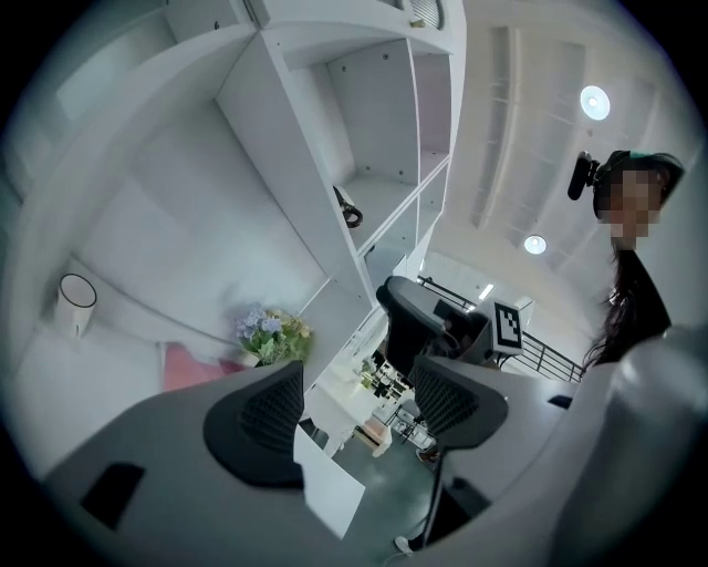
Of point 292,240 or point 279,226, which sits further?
point 292,240

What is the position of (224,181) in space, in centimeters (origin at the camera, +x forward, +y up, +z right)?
(28.2, 22.2, -29.4)

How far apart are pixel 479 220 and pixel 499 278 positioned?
207.4 centimetres

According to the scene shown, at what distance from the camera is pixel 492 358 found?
152 mm

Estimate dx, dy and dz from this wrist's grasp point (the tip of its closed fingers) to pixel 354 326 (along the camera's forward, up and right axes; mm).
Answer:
(497, -117, -13)

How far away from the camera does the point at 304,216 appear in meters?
0.37

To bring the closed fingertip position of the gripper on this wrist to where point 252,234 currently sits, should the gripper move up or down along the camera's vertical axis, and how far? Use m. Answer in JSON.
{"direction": "up", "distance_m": 0.178}

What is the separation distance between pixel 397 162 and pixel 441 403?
1.861 feet

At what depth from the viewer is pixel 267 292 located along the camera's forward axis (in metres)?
0.52

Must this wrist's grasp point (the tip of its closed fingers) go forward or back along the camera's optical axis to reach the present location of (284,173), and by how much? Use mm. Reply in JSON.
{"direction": "forward", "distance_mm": 156}

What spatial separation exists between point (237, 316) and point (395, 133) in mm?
721

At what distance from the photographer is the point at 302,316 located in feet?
2.22

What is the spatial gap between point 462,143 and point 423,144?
15.805 feet

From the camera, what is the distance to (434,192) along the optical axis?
0.73 meters

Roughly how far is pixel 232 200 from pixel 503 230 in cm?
647.6

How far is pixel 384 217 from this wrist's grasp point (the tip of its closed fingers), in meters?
0.38

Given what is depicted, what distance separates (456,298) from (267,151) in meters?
5.29

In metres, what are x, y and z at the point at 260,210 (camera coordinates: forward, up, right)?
(0.386, 0.183, -0.251)

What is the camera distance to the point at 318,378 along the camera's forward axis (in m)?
0.54

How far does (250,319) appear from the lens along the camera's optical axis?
0.37 meters

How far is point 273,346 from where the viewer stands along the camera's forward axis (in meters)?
0.46

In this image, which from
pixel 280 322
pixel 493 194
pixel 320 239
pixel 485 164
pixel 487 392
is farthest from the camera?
pixel 493 194

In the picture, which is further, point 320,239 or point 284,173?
point 320,239

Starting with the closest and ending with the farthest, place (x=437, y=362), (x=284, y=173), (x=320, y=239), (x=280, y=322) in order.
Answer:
(x=437, y=362), (x=284, y=173), (x=320, y=239), (x=280, y=322)

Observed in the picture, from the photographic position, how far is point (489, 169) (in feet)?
10.81

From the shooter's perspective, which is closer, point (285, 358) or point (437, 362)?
point (437, 362)

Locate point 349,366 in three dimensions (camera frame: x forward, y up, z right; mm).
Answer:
(1372, -754, -61)
